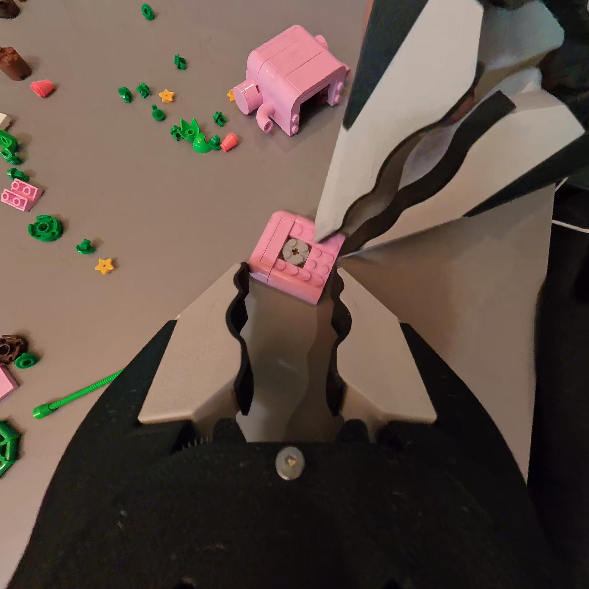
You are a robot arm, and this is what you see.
Point 522,351 has a depth from the camera of 0.150 m.
Judging by eye, the larger pink body assembly at 293,79 is 0.149 m from the camera.
Relative to the camera, the green stem at 76,395 sits at a depth of 0.130 m.
Judging by eye, point 295,122 is 0.161 m from the camera.
The estimated depth of the grey round plate at 295,252 from the camera is 0.152 m.
In this image, the depth of the small pink block assembly at 306,277 is roughly 0.146 m.
The small pink block assembly at 306,277 and the green stem at 76,395 are 0.138 m apart.
In this image, the depth of point 327,79 is roughly 0.155 m.
